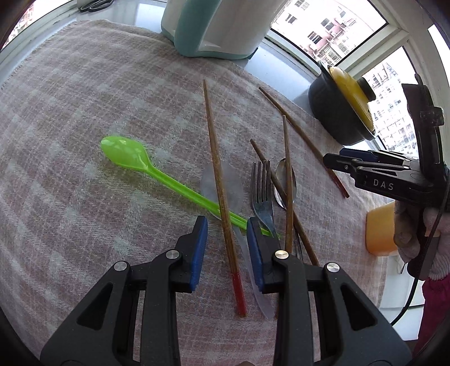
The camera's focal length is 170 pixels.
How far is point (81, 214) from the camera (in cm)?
9.3
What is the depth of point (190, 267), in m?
0.072
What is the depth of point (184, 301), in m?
0.104
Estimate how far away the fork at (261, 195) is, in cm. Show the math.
Actual size ≈ 6.0 cm
Edge pixels: (258, 162), (264, 225)
Size in pixels = √((264 - 258)² + (225 - 162)²) = 63 px
Depth = focal length × actual size / size in pixels = 170 × 6.0 / 63 = 16.2 cm
